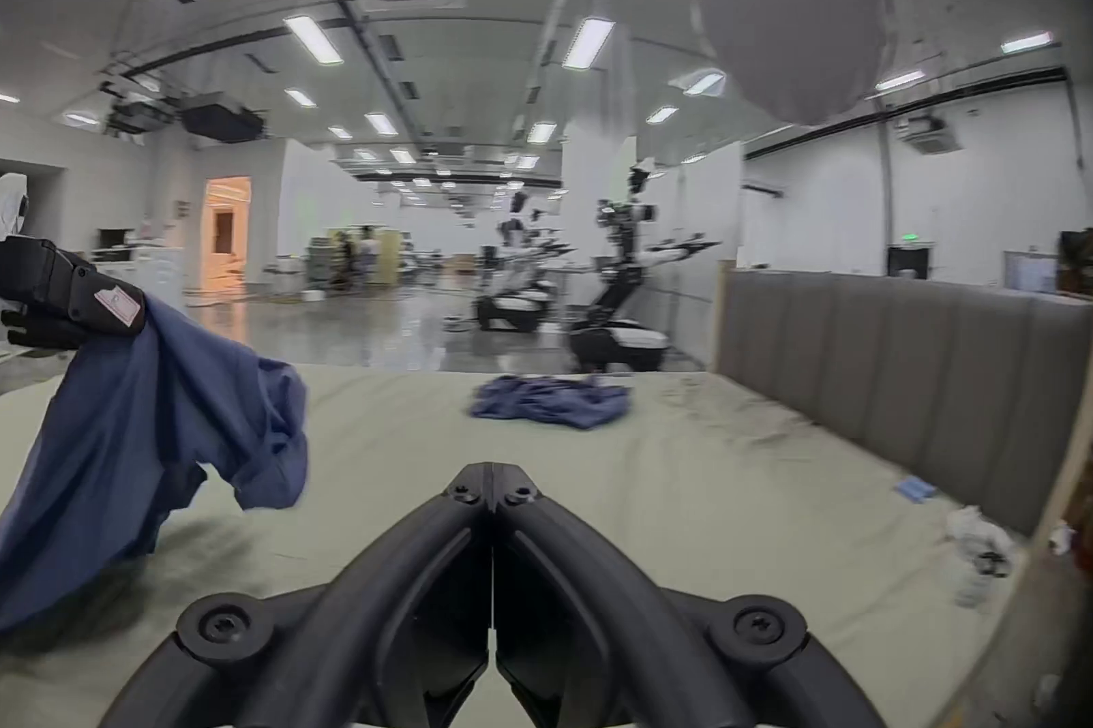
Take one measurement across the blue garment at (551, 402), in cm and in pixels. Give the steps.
Physical size: about 34.0 cm
Opposite edges: (474, 398), (628, 406)
Apparent size = sqrt((628 - 474)^2 + (406 - 398)^2) = 154 px
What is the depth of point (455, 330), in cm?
427.0
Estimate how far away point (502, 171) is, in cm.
764.0
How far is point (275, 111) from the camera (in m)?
6.35
